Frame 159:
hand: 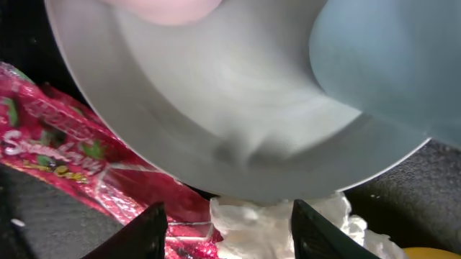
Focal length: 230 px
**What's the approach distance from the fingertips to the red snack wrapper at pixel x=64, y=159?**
2.2 cm

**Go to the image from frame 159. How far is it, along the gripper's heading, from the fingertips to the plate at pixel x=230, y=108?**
4.3 cm

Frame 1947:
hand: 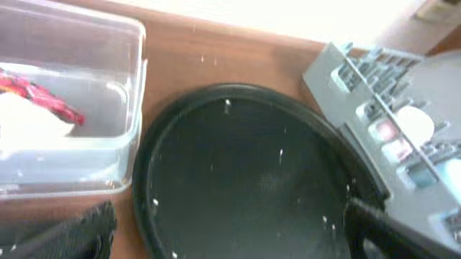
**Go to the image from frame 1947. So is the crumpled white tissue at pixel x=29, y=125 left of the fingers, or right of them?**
left

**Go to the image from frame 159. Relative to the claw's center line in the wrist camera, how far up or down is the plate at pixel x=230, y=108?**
2.8 cm up

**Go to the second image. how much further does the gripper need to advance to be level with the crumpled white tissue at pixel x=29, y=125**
14.9 cm

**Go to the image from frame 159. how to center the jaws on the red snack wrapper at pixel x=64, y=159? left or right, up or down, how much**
7.8 cm left; 1.1 cm up

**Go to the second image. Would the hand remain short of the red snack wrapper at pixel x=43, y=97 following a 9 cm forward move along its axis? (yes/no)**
yes

